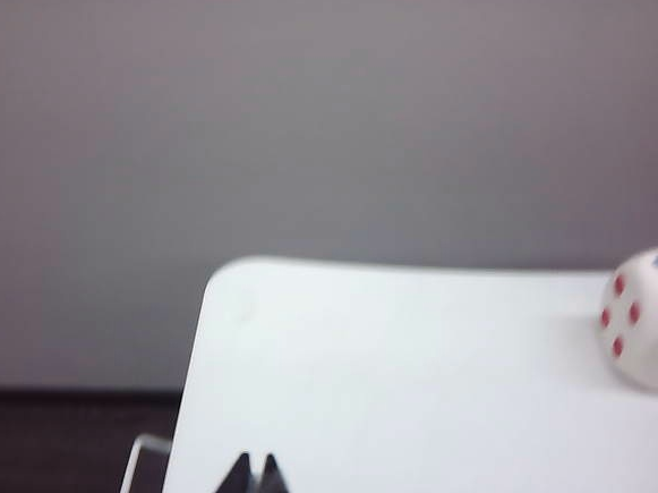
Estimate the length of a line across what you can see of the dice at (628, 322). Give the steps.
Actual size: about 8.6 cm
Endpoints: (628, 260), (628, 375)
Size in the image = 375 - 260 = 115 px
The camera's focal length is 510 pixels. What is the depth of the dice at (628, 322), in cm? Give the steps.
Distance from the camera = focal length * actual size / size in the image = 510 * 8.6 / 115 = 38.1 cm
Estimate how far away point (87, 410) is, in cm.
121.7
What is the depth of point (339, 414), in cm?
36.7
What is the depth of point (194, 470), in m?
0.331
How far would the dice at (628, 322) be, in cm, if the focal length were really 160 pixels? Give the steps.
Distance from the camera = focal length * actual size / size in the image = 160 * 8.6 / 115 = 12.0 cm
